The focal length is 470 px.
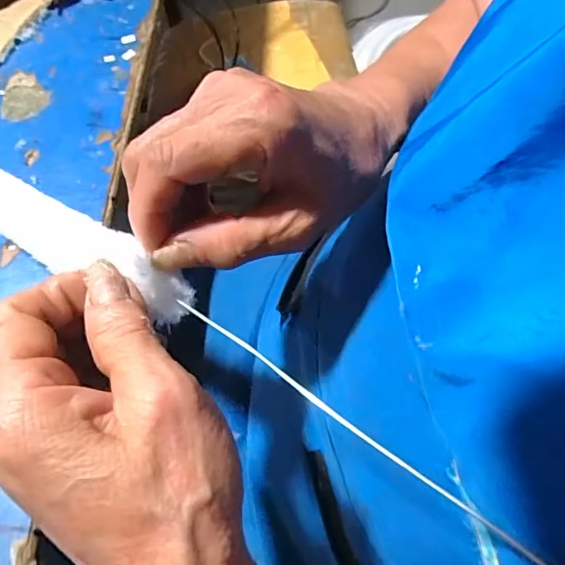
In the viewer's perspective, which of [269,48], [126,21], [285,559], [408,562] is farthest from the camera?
[269,48]

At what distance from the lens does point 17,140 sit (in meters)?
0.362

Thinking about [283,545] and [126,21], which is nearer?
[283,545]

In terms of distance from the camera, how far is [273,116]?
0.152m

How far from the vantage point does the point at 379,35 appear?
4.330ft

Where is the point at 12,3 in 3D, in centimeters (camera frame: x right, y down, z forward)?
(-25.7, -26.4, 42.3)

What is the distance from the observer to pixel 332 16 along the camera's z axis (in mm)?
741

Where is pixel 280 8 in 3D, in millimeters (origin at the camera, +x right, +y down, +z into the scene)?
(-5, -441, 753)

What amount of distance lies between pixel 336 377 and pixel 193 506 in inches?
4.76

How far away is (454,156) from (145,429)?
0.140 m

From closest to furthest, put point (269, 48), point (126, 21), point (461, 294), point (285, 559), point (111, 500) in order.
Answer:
point (111, 500)
point (461, 294)
point (285, 559)
point (126, 21)
point (269, 48)

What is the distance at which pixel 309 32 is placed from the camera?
0.719m

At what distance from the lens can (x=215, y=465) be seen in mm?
131

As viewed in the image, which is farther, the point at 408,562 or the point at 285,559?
the point at 285,559

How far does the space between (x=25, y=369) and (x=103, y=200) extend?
9.20 inches

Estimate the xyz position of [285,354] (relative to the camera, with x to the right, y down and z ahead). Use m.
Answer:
(0.001, 0.043, 0.290)

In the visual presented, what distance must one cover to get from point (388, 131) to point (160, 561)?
0.182 meters

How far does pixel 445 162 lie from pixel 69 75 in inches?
13.90

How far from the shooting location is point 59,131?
0.364 meters

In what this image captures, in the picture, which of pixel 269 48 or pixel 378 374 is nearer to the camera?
pixel 378 374

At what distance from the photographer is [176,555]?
0.118 metres

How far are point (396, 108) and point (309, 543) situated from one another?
233 mm

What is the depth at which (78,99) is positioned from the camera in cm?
38.3
